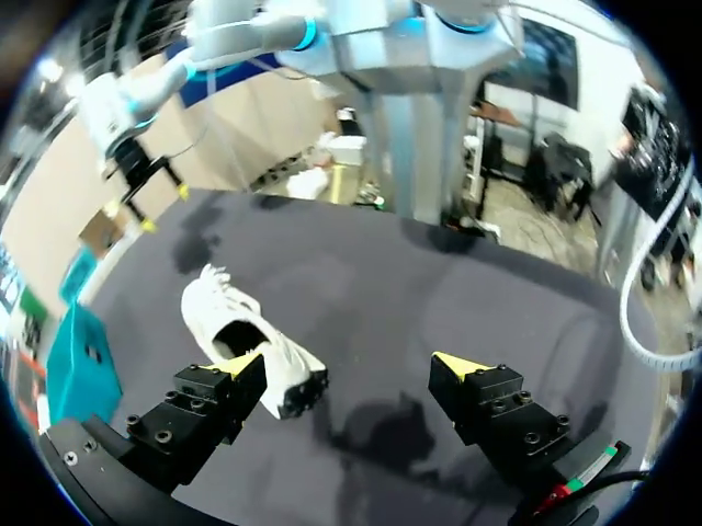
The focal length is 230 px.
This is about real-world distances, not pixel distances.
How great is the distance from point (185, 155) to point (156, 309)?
187.0cm

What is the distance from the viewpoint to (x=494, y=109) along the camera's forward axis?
0.75 meters

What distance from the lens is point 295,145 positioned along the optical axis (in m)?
2.51

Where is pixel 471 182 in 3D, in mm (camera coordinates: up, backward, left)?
(768, -1766, -1087)

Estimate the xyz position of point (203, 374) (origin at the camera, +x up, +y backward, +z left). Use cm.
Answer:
(-4.0, -6.8, 5.5)

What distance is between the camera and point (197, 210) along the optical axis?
2.134 ft

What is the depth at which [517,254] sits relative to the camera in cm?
33.4

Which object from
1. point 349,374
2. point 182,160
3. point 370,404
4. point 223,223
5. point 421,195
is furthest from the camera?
point 182,160

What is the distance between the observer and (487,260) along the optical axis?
13.34 inches

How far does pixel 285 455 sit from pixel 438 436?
0.18 metres

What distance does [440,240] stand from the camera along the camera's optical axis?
384mm

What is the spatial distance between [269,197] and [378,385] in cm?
53.7

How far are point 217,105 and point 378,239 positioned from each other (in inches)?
87.82

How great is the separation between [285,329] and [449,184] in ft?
2.22

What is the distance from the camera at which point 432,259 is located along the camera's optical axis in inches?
14.19

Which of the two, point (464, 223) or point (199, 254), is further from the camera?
point (464, 223)

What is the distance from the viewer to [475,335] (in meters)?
0.27

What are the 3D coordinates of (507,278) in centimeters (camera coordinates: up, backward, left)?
(-1.7, -30.9, -25.2)

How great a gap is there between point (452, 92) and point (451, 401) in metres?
0.64

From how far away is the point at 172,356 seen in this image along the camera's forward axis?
30.9cm

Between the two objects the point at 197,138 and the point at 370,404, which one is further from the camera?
the point at 197,138

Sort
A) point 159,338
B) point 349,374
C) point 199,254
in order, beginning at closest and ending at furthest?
point 349,374, point 159,338, point 199,254

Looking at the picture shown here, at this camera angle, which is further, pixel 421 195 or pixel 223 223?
pixel 421 195
